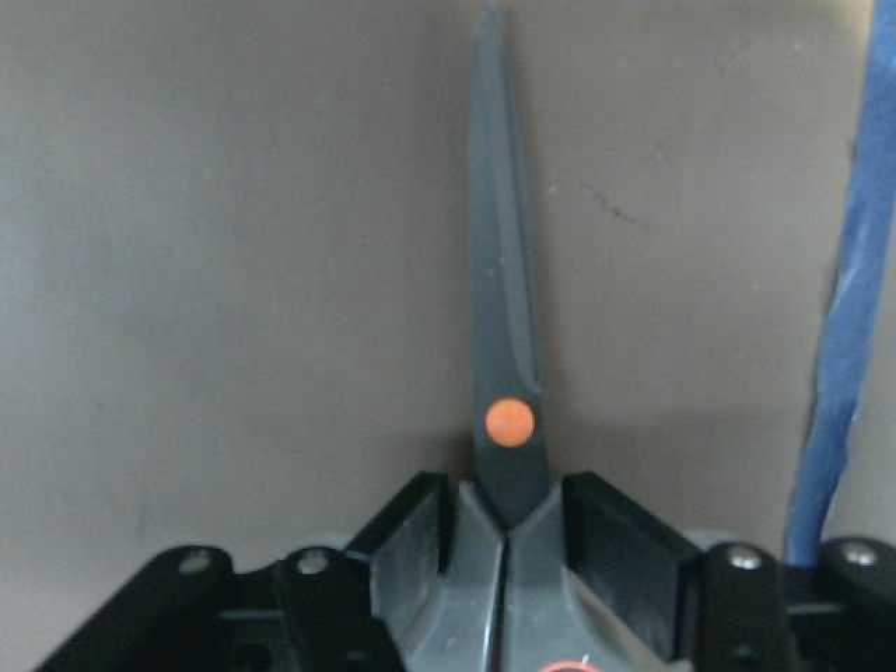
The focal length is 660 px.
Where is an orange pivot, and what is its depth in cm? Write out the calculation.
Position in the image: (511, 416)
Edges: (486, 422), (535, 422)
Size in pixels = 535 - 486 = 49 px
Physical size ≈ 1.0 cm
Distance from the camera = focal length * physical size / size in pixels = 660 * 1.0 / 49 = 13.5 cm
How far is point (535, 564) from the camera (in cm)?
13.1
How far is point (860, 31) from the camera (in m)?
0.126
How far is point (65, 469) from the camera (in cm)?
14.9
